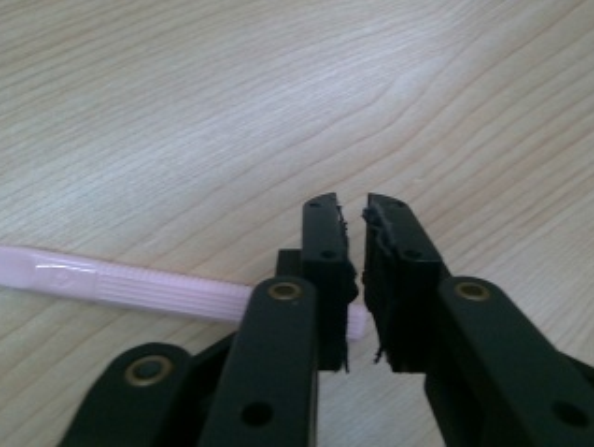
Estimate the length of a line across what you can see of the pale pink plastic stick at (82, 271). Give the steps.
Physical size ≈ 1.1 cm
Edges: (79, 295), (85, 258)
Size in the image = √((85 − 79)² + (295 − 258)²) = 37 px
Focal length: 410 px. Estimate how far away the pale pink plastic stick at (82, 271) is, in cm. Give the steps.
Depth = focal length × physical size / size in the image = 410 × 1.1 / 37 = 12.2 cm
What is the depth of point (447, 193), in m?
0.148
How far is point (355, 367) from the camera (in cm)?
13.9
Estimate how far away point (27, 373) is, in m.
0.120
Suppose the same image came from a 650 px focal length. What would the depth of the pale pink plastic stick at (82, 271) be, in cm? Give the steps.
Depth = focal length × physical size / size in the image = 650 × 1.1 / 37 = 19.3 cm
